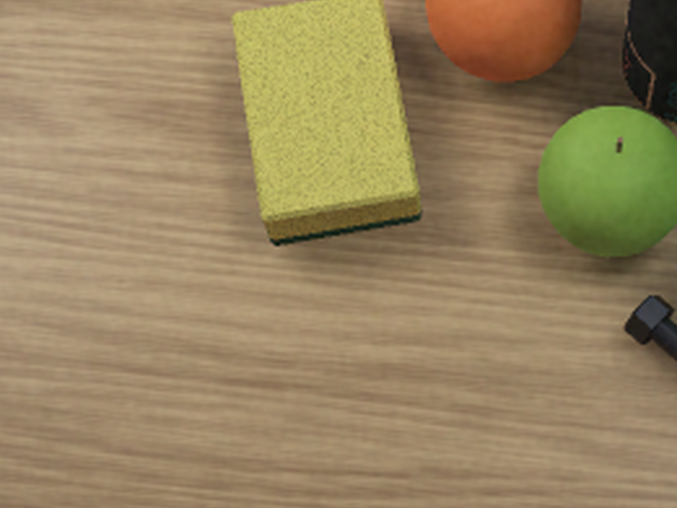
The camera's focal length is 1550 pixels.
how far between the spot at pixel (626, 180) and the sponge near (325, 117)
No need to be exact. Roughly 13 centimetres
Checking: how far is the sponge near (325, 117) from my camera right now? No need to be exact. Roughly 67 centimetres
How far back from the lens is the spot at pixel (626, 180)? No need to be exact. Roughly 61 centimetres
If I'm looking through this camera, how far away is the spot at pixel (595, 283)? No need to be exact. Roughly 66 centimetres
How far away does the spot at pixel (654, 286) sit from the point where this was shot? No need to be exact. Roughly 65 centimetres
How far is the spot at pixel (151, 296) from where the picture was taken? No need to be exact. Roughly 67 centimetres
What's the z-distance of the spot at pixel (377, 423) from the camera? No need to be exact. Roughly 64 centimetres
